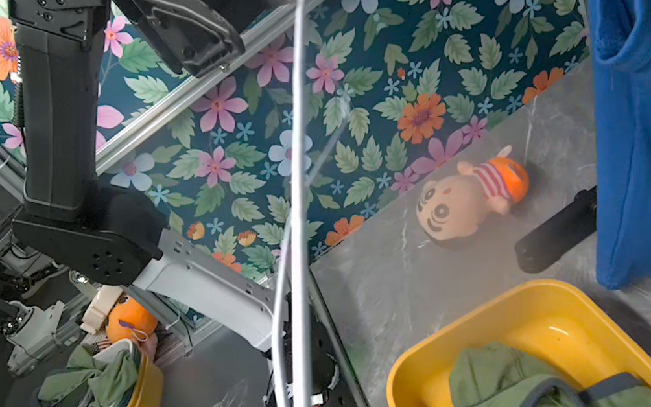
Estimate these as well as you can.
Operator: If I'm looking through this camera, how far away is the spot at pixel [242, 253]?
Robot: 0.913 m
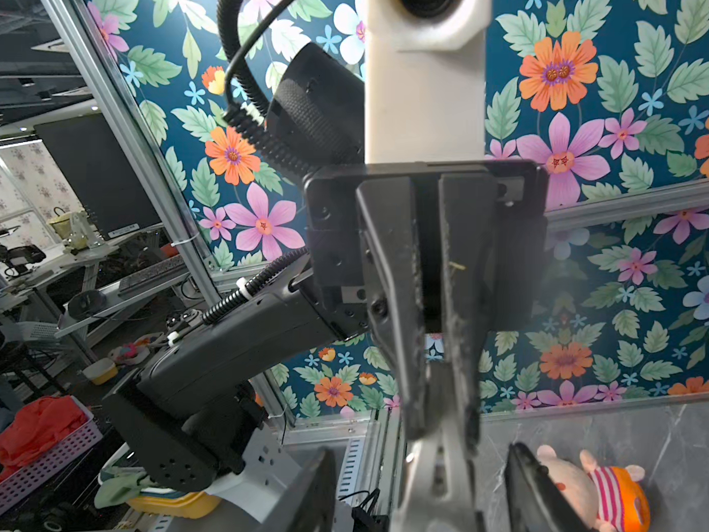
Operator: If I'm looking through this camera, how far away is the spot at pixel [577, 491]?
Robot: 0.432 m
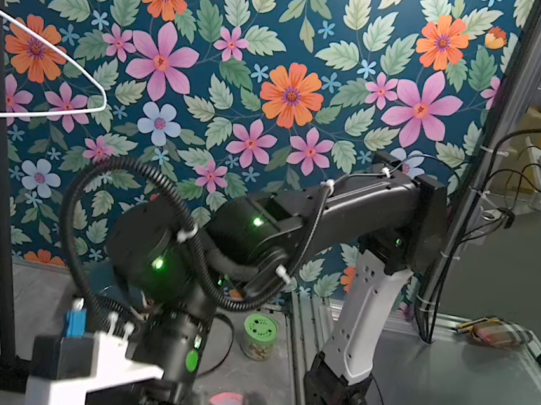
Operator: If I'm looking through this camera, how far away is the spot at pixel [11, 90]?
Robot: 0.846 m
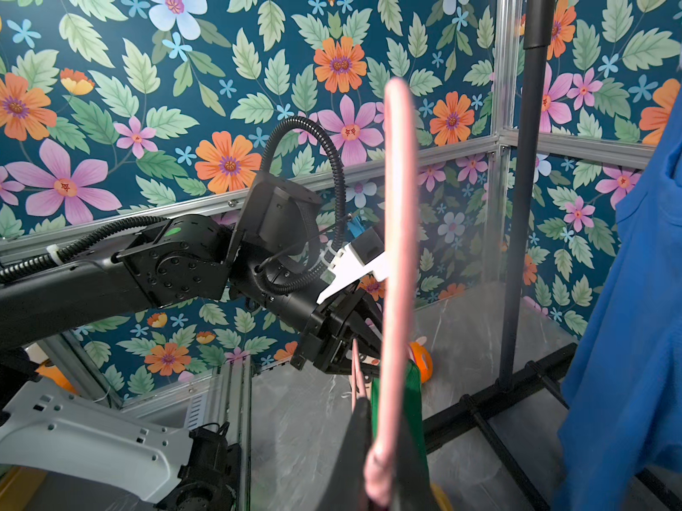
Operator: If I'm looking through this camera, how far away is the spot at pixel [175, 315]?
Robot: 0.693 m
